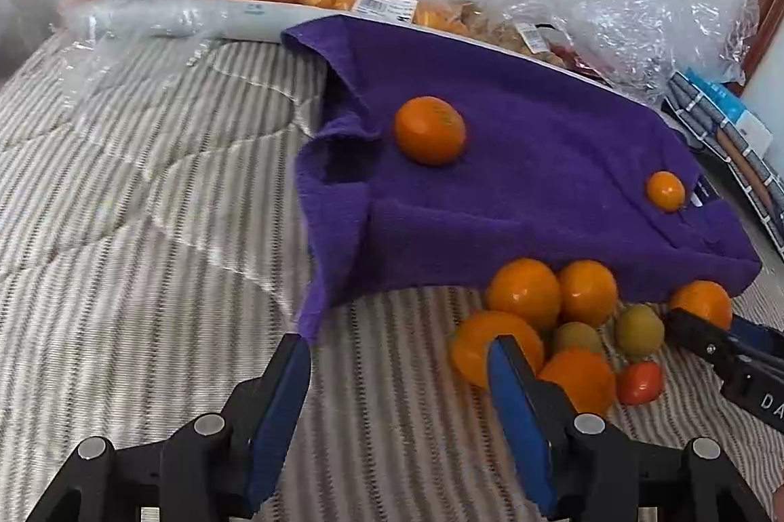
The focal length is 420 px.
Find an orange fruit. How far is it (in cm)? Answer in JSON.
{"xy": [430, 129], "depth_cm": 21.7}
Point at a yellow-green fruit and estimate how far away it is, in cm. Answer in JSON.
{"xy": [641, 331], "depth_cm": 17.8}
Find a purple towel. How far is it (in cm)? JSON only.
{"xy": [550, 175], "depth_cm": 26.7}
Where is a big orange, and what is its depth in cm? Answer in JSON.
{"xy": [701, 297], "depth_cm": 18.5}
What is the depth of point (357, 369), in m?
0.152
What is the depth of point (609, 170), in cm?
29.0
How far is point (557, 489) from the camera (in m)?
0.063
